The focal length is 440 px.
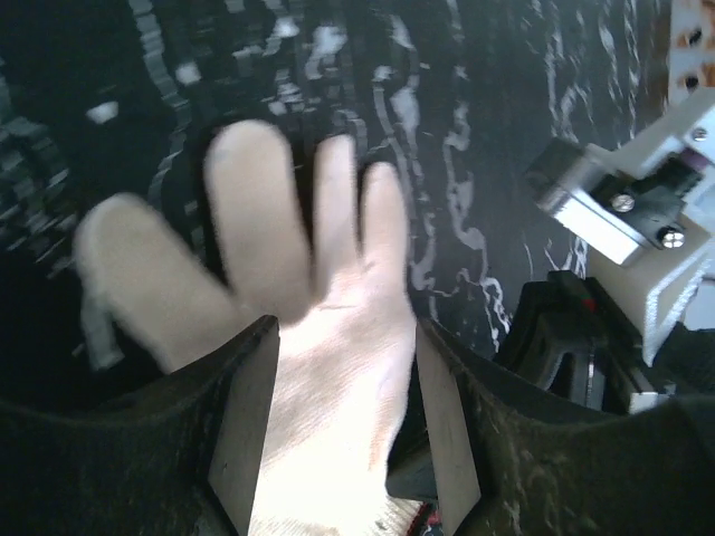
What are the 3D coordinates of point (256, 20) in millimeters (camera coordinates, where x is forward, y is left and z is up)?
(138, 29, 80)

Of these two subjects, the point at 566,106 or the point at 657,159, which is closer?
the point at 657,159

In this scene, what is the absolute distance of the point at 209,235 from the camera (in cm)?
13.8

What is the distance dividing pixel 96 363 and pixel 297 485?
0.284 feet

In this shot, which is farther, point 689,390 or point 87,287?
point 689,390

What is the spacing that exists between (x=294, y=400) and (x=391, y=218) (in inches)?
3.26

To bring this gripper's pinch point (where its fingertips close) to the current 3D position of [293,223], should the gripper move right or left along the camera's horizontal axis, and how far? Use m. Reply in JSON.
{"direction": "left", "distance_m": 0.019}

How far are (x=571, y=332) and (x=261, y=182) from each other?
0.385 feet

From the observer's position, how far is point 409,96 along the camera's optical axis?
0.626ft

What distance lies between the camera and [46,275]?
0.110 metres

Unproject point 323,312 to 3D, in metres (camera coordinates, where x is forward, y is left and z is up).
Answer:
(0.164, 0.010, -0.015)

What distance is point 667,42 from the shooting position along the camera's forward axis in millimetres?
438

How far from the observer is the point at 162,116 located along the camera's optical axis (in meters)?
0.123

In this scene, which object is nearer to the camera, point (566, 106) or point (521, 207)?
point (521, 207)

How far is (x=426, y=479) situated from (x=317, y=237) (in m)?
0.129

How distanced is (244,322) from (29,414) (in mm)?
107

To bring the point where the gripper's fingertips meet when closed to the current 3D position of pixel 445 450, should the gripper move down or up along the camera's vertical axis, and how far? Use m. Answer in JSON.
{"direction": "down", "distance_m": 0.023}

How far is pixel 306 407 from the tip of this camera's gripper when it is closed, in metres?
0.035

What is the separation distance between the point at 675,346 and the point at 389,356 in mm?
110

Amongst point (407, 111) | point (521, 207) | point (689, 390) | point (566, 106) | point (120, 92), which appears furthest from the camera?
point (566, 106)

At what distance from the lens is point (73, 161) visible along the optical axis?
0.110m

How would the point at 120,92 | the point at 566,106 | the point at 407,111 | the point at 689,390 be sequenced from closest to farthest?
the point at 120,92
the point at 689,390
the point at 407,111
the point at 566,106

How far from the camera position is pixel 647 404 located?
0.428 ft

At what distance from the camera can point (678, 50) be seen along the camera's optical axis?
1.559 ft

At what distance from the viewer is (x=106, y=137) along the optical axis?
0.375 ft

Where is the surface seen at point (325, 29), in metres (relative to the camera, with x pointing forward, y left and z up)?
(0.156, 0.008, 0.087)

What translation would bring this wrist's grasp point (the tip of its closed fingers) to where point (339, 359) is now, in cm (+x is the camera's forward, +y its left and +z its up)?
(2.0, 0.3, -1.5)
